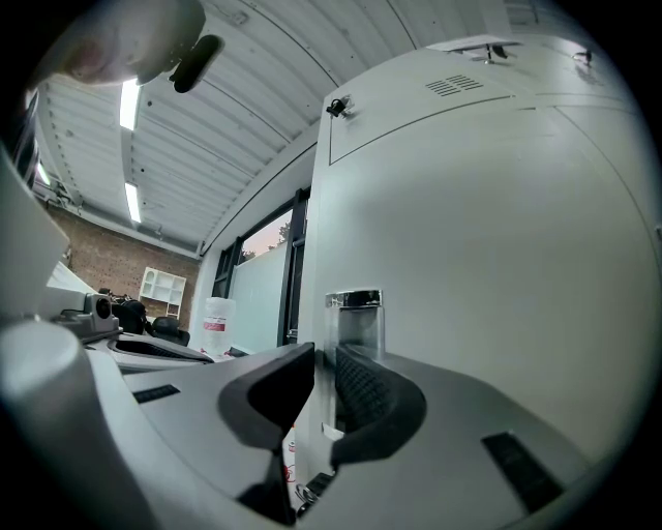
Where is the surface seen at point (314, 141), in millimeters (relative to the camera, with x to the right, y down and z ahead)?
(-122, -1130, 1185)

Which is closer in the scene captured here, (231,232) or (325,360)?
(325,360)

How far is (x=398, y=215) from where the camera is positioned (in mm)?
117

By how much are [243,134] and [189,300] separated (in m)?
3.684

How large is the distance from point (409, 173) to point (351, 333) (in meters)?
0.145

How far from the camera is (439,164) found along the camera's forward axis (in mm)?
108

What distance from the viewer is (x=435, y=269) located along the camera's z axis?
0.318ft

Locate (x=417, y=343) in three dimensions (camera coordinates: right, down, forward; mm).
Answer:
(60, 52, 91)

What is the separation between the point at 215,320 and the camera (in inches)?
39.56

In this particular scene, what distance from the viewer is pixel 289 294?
1229 mm

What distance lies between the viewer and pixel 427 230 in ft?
0.342

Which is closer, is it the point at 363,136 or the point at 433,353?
the point at 433,353

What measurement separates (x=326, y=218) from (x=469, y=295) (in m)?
0.136

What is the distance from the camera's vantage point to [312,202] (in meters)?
0.183

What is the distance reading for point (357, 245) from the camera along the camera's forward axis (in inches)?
5.05

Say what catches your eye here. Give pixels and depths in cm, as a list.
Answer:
- latch [356, 317]: 11.0 cm

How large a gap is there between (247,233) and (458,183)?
111.59 inches

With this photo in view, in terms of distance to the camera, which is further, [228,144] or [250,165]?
[250,165]
